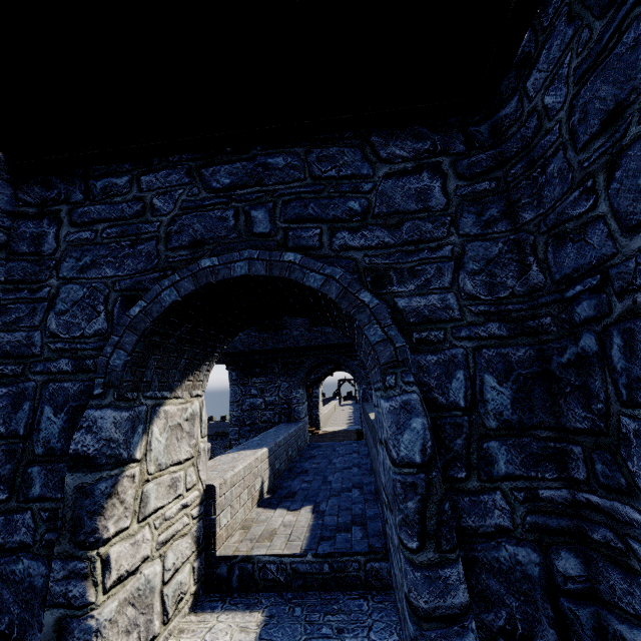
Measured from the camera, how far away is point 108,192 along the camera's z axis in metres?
4.02

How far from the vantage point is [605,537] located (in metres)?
2.53

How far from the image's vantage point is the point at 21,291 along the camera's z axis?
3.80m

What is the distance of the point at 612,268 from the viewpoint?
7.52 ft

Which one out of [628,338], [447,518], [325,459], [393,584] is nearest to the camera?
[628,338]

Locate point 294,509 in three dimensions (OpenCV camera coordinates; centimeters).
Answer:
(-53, 393, 668)

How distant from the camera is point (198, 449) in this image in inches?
197

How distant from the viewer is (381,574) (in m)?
4.64

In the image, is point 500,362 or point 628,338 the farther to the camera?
point 500,362

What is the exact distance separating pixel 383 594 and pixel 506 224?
16.5 feet

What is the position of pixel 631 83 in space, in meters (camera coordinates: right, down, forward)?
(1.97, -1.50, 2.03)

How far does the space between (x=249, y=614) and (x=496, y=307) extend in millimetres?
4952

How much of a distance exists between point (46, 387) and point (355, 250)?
3.76m

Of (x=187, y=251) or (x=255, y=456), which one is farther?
(x=255, y=456)

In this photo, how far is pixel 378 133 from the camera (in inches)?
150

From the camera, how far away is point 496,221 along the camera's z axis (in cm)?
338

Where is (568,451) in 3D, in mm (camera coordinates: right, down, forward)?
(2165, 1141, 2799)

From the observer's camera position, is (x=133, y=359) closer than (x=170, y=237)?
Yes

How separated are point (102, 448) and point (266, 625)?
3080 millimetres

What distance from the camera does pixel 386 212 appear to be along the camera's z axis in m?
3.59

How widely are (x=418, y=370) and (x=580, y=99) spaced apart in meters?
2.52

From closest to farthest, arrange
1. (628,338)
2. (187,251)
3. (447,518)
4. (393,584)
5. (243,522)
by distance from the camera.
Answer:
1. (628,338)
2. (447,518)
3. (187,251)
4. (393,584)
5. (243,522)

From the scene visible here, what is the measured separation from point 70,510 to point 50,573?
795 millimetres
